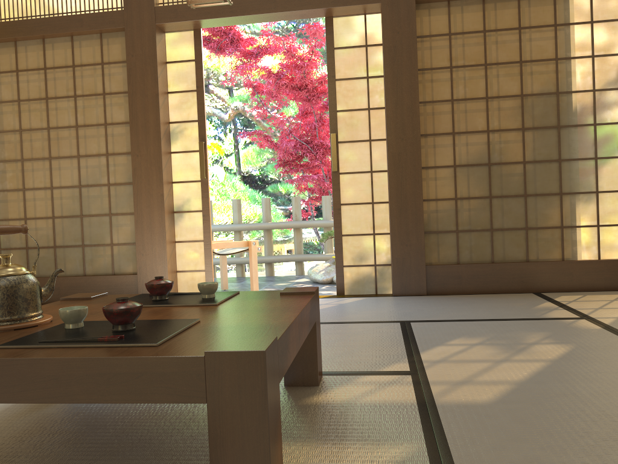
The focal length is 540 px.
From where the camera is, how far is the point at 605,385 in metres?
1.83

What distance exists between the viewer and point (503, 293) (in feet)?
13.0

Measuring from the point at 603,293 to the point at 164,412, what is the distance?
10.6ft

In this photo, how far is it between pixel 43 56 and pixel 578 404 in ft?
15.2

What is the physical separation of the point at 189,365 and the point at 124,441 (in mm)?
599

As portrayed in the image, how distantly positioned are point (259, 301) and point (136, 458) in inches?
24.3

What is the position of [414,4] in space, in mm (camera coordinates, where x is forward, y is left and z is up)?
(4008, -793, 1702)

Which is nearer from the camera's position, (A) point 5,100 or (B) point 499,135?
(B) point 499,135

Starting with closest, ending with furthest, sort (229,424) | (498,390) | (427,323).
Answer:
(229,424) → (498,390) → (427,323)

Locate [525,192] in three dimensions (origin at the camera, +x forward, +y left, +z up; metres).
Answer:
(4.03, -1.63, 0.30)

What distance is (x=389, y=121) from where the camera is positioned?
13.3 ft

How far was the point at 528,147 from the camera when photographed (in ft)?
13.2

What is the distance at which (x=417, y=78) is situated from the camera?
158 inches

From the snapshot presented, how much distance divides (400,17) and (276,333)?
3.39 m

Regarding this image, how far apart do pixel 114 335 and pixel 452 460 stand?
2.90 feet

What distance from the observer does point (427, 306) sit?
141 inches

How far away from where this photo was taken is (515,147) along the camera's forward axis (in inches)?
159

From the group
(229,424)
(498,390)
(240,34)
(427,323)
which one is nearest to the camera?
(229,424)

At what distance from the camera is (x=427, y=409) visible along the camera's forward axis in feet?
5.52

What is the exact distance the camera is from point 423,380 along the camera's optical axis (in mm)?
1974

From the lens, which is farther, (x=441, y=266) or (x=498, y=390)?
(x=441, y=266)

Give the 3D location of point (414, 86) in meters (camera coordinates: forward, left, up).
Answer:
(4.02, -0.79, 1.10)

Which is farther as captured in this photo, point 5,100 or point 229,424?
point 5,100
